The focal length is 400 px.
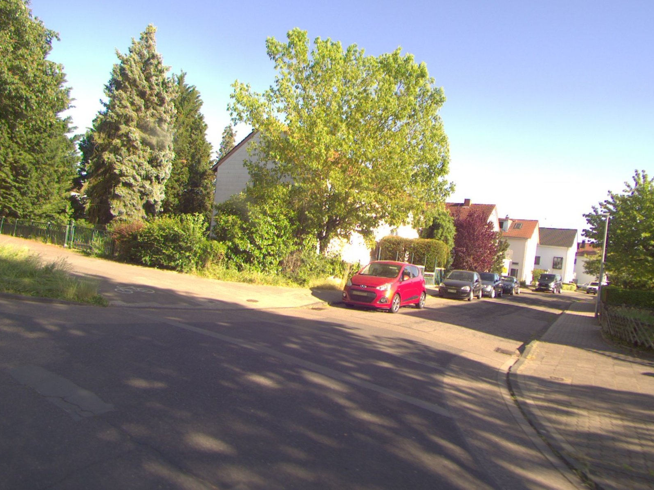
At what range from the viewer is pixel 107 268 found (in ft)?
43.1

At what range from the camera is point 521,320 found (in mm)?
14625

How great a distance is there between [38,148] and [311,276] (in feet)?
60.1

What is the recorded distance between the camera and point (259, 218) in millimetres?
14542

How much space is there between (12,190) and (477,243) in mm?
30210

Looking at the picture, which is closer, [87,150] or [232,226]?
[232,226]

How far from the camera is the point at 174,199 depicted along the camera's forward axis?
1620 inches

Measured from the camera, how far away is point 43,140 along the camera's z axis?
2365 cm

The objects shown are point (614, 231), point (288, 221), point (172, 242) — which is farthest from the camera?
point (614, 231)

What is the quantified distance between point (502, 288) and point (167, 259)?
20.7 metres

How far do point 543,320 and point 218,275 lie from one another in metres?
12.6

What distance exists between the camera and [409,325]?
9934mm

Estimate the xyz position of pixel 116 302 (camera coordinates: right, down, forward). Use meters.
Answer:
(-4.37, 1.16, 8.46)

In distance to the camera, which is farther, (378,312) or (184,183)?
(184,183)

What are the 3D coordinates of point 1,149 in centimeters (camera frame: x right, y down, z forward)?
(-1755, -495, 2229)

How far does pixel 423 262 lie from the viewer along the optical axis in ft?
85.2

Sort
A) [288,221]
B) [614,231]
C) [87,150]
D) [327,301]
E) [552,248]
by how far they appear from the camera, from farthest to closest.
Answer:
[552,248], [87,150], [614,231], [288,221], [327,301]

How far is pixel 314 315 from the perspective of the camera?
32.6 feet

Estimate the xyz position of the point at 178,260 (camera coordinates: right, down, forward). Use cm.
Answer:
(-504, 50, 1386)

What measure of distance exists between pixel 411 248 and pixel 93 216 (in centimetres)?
2390

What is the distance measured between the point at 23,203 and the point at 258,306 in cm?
2018

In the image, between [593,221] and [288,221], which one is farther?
[593,221]

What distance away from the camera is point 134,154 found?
31294 millimetres
